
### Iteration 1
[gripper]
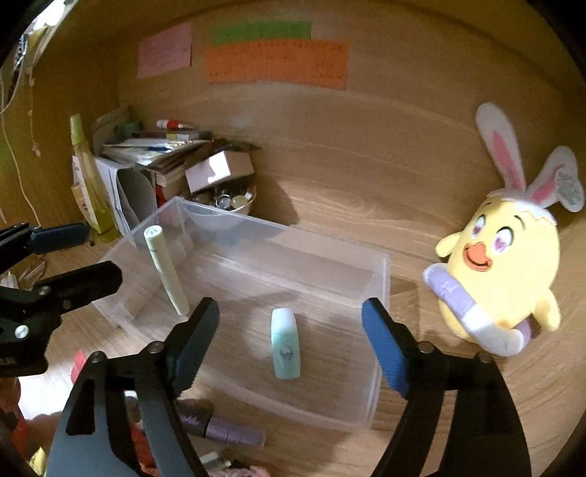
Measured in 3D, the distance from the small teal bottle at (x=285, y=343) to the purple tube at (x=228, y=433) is 98 mm.
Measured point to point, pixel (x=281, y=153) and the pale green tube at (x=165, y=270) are 221 mm apart.
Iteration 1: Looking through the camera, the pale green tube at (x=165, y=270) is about 171 mm away.
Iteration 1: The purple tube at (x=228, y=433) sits 121 mm from the camera.

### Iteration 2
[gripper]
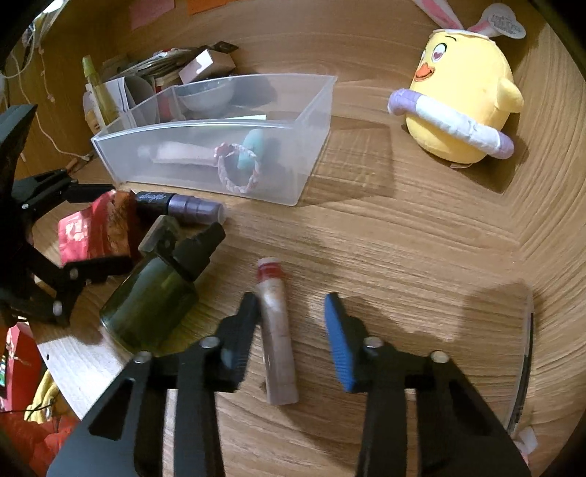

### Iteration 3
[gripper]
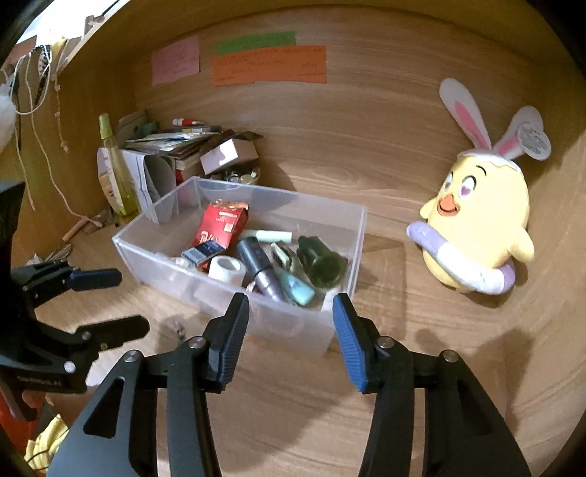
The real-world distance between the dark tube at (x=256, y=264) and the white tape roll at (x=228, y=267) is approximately 39 mm.
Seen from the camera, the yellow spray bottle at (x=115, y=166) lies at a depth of 295 mm.
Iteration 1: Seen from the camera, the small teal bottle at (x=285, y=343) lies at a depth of 191 mm.
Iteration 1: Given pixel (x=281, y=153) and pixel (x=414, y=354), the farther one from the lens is pixel (x=281, y=153).
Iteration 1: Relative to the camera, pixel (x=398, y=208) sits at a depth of 288 mm.
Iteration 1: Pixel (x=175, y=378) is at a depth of 56 mm.
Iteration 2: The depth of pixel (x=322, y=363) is 110 mm.
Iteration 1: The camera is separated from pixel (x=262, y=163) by 323 mm.
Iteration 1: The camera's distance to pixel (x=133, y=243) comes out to 201 mm.
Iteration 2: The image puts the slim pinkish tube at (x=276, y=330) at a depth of 106 mm.
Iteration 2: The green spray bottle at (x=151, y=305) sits 100 mm from the camera.
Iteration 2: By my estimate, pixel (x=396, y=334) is 115 mm from the camera.
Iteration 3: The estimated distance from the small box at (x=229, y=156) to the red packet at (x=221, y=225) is 119 mm.
